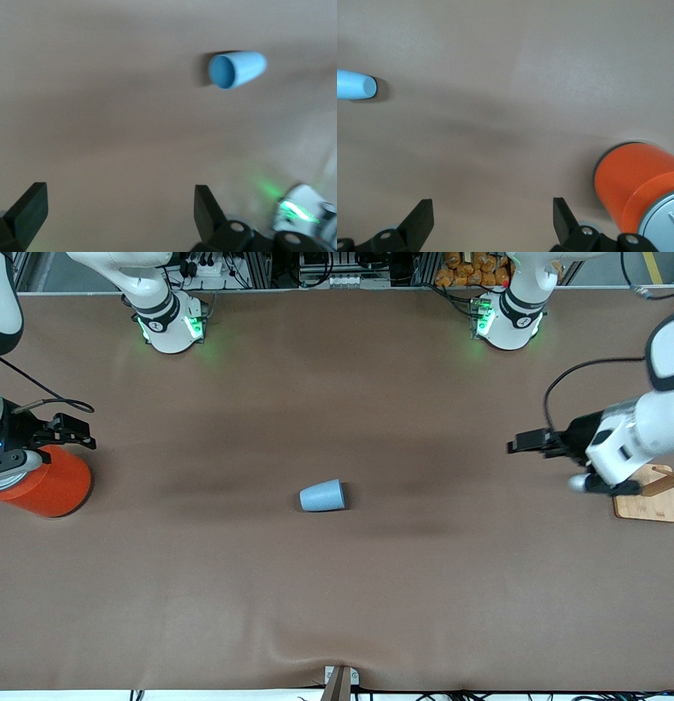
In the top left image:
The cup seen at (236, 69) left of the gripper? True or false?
False
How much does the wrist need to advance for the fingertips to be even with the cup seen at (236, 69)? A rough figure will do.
Approximately 35cm
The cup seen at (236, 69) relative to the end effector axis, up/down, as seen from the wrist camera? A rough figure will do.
Up by 10cm
